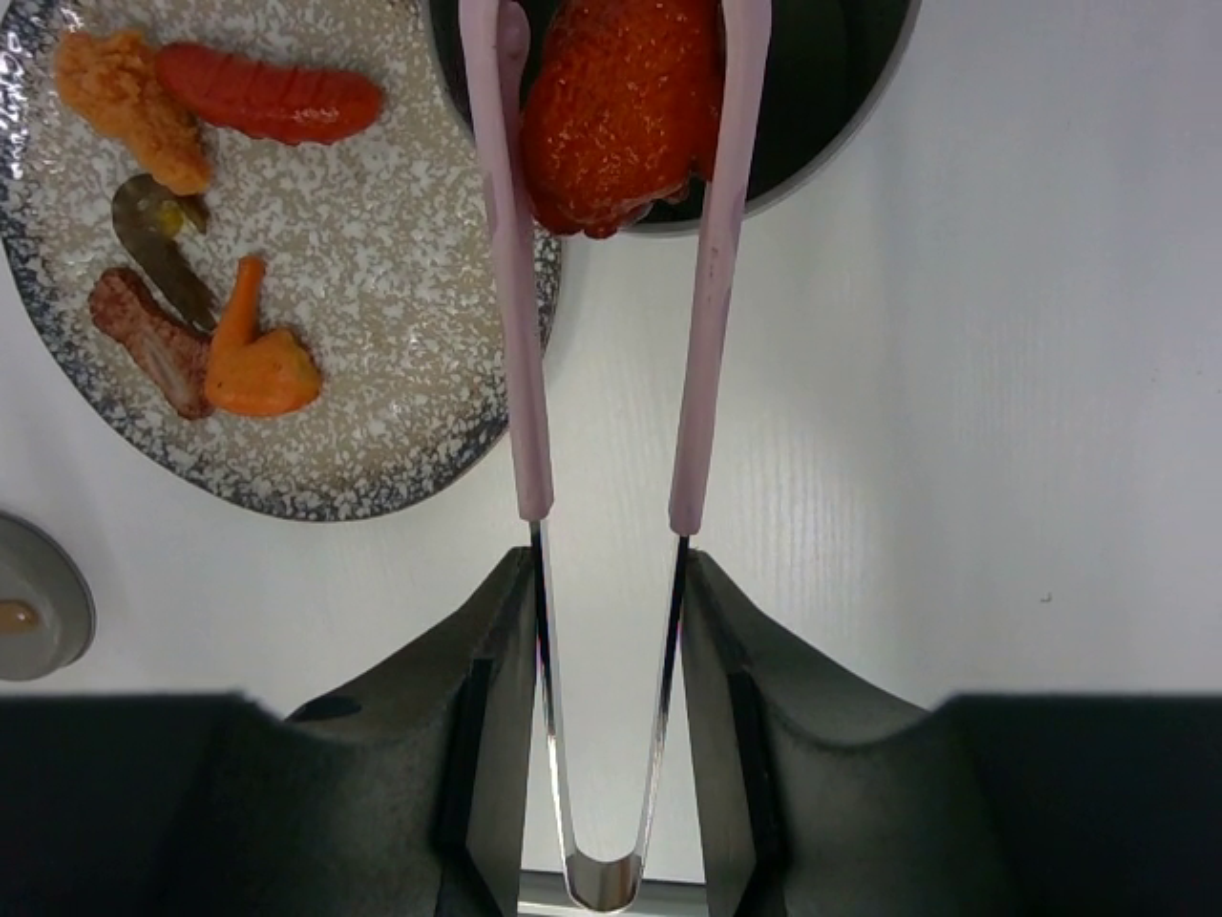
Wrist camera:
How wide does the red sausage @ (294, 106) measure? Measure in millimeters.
28 millimeters
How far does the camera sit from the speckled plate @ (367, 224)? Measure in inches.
13.0 inches
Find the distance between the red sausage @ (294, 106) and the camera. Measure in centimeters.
29.4 centimeters
